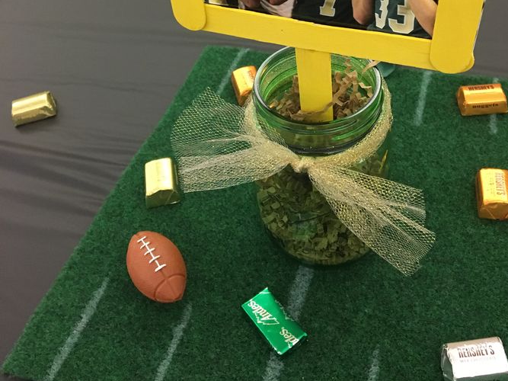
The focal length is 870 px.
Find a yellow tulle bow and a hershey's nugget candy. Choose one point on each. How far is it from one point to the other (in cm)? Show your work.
Yellow tulle bow: at (345, 189), depth ~ 42.5 cm
Hershey's nugget candy: at (475, 365), depth ~ 40.9 cm
Difference in the image plane ~ 10.0 cm
Depth difference = 42.5 - 40.9 = 1.6 cm
Total distance = sqrt(difference in the image plane**2 + depth difference**2) = sqrt(10.0**2 + 1.6**2) = 10.1 cm
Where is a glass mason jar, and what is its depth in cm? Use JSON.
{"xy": [314, 139], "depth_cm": 42.7}
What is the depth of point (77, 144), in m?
0.56
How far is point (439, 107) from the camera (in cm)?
56.0
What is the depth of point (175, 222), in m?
0.50
